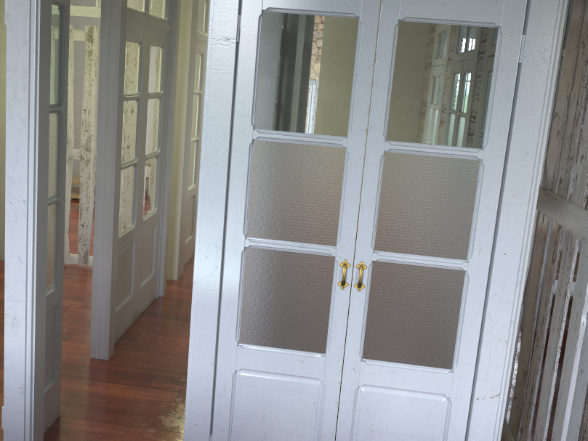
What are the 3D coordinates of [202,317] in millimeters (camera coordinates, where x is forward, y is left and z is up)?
(2625, 372, -395)

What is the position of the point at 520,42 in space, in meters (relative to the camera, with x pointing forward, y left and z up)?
(2.31, -0.81, 0.64)

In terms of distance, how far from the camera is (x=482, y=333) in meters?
2.54

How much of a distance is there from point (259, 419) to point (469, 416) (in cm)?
85

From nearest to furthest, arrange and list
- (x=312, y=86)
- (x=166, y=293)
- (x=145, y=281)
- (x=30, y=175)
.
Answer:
(x=312, y=86) < (x=30, y=175) < (x=145, y=281) < (x=166, y=293)

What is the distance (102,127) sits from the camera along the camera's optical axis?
12.2ft

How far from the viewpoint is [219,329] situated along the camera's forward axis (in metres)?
2.66

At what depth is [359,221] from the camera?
2495 millimetres

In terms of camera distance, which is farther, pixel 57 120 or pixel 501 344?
pixel 57 120

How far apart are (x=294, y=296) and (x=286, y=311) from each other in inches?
2.8

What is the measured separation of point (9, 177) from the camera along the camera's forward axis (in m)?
2.57

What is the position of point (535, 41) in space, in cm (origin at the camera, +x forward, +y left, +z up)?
(229, -86, 64)

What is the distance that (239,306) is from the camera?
262 centimetres

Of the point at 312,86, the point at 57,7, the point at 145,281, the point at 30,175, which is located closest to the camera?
the point at 312,86

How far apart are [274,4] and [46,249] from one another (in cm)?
142

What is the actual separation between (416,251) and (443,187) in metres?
0.27

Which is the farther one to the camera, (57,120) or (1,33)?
(1,33)

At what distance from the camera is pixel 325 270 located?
8.42ft

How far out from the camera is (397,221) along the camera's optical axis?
8.20ft

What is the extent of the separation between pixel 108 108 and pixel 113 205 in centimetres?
57

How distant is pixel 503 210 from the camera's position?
243cm

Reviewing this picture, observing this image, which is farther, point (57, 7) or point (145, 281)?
point (145, 281)

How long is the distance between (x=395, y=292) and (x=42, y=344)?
5.09 ft
